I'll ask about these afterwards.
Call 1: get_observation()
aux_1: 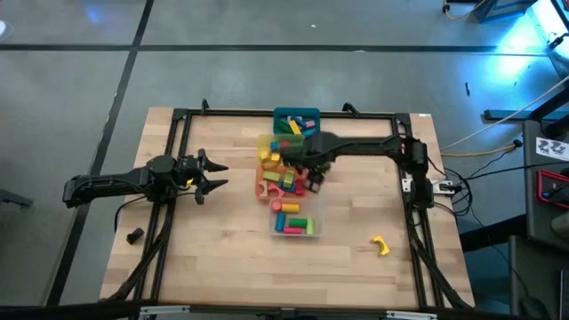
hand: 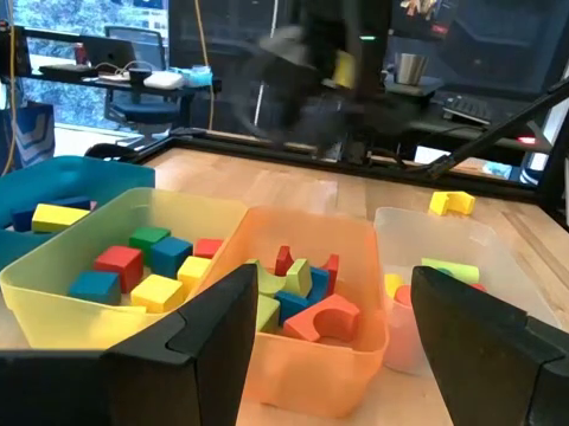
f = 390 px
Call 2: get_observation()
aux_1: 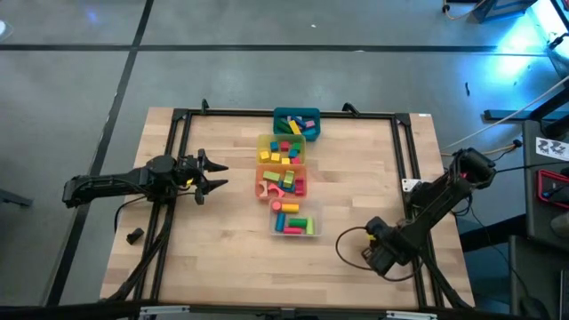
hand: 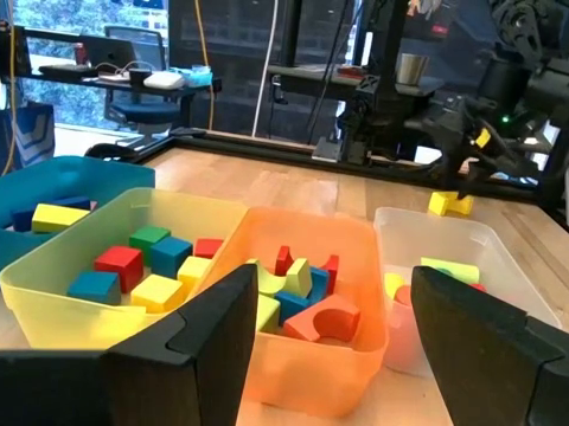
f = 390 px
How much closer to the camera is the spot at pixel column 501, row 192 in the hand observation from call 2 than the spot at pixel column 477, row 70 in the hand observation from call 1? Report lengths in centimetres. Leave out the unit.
193
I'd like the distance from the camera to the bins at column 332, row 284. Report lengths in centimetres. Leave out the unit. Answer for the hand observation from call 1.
37
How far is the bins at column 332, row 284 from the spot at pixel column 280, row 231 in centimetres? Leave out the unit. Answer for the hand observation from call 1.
8
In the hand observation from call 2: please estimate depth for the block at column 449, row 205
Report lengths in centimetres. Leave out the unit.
63
